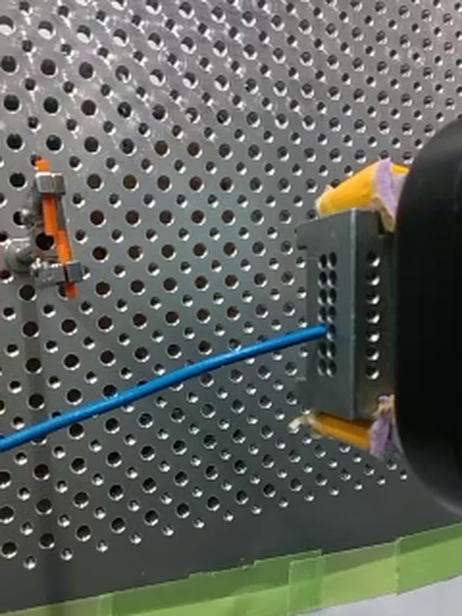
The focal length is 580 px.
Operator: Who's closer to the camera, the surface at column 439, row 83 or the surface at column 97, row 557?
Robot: surface at column 97, row 557
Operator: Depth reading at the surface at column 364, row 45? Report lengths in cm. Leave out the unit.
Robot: 39.6
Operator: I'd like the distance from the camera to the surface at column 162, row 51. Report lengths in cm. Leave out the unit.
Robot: 34.3
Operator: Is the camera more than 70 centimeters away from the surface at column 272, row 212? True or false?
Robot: false
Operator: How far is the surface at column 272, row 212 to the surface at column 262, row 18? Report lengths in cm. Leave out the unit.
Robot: 11.9
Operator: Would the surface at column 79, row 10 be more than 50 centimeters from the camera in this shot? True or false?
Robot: false
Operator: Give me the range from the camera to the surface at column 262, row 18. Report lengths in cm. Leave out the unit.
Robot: 36.7
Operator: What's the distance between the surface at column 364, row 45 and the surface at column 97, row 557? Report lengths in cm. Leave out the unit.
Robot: 37.0
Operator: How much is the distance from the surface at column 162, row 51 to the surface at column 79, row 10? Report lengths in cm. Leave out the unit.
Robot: 4.9
